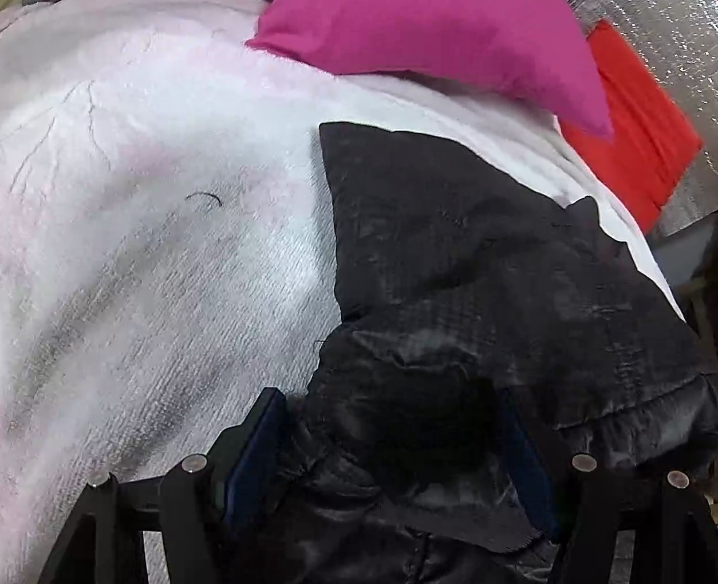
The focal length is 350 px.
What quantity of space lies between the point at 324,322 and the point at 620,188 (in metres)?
0.762

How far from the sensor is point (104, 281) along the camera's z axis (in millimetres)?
118

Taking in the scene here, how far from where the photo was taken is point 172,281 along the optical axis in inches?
5.16

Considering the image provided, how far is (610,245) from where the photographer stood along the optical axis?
1.077 feet

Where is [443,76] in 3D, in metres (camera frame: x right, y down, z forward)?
(0.078, -0.210, 0.287)

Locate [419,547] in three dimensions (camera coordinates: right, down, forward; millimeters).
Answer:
(23, 107, 118)

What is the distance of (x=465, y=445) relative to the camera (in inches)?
4.13

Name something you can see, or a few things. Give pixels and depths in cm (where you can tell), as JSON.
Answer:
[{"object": "silver foil panel", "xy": [700, 58]}, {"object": "black jacket", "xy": [500, 298]}, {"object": "pale pink blanket", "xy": [99, 224], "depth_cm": 12.6}]

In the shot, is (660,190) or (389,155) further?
(660,190)

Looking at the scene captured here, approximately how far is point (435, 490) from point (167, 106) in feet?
0.774

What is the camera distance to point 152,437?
0.105 metres

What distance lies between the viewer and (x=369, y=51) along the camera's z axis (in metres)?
0.250

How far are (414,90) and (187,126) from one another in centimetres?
21.6

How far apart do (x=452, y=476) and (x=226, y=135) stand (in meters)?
0.197

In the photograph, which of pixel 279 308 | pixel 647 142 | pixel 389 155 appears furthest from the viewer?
pixel 647 142

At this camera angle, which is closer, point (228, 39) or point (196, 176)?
point (196, 176)

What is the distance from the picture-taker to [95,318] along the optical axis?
111 mm

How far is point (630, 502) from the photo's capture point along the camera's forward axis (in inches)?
2.06
